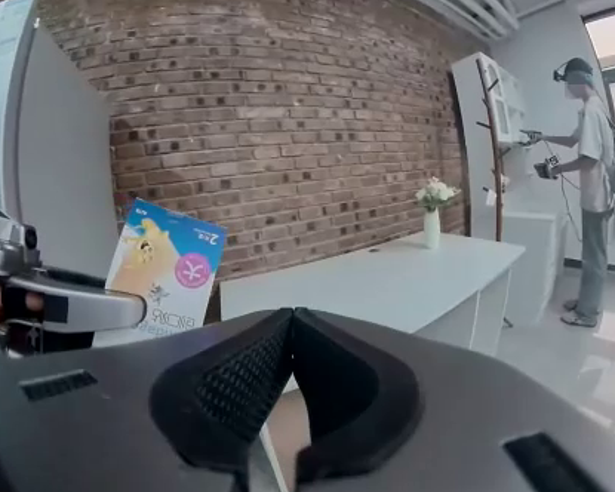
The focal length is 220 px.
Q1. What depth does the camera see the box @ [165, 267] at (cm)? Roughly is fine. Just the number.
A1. 16

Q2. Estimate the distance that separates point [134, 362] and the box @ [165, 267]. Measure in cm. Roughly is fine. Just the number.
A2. 13

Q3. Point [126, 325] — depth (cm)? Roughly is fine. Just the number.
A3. 15

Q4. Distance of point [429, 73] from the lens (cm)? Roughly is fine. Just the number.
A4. 117

